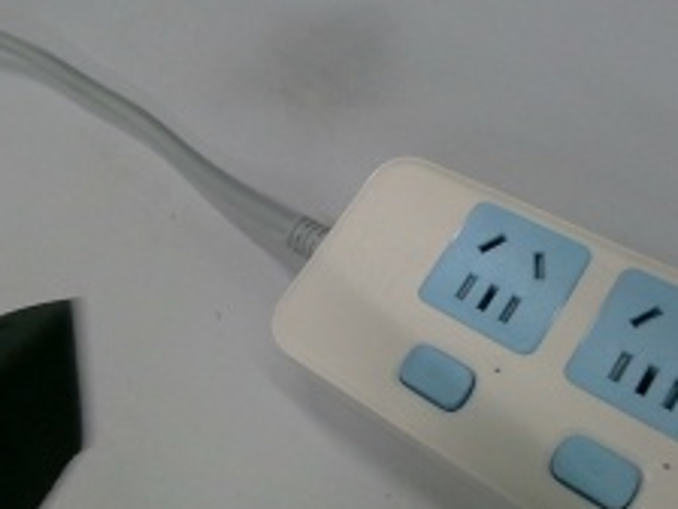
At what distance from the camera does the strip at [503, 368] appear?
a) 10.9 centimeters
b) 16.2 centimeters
b)
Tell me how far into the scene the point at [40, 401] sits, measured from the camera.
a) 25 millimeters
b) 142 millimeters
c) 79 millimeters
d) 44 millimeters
c)
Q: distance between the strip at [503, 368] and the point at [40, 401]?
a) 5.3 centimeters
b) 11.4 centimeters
b)
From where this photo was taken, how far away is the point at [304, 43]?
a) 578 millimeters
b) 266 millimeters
b)
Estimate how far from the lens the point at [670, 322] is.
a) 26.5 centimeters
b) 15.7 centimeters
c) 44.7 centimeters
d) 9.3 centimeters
b)
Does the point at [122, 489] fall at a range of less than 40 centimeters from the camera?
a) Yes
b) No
a)
